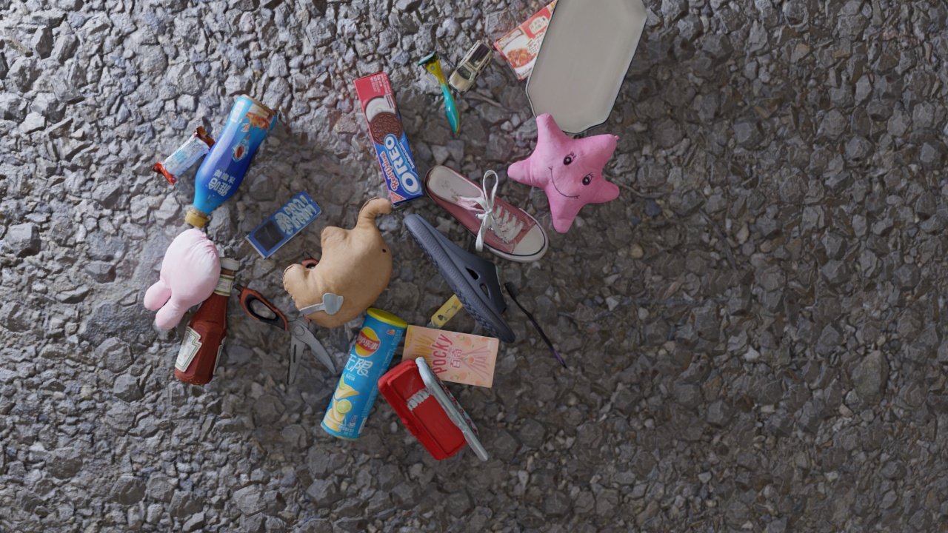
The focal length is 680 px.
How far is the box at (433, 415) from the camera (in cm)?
110.3
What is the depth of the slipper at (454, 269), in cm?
110.1
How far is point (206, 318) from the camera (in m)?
1.06
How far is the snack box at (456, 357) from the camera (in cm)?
114.4
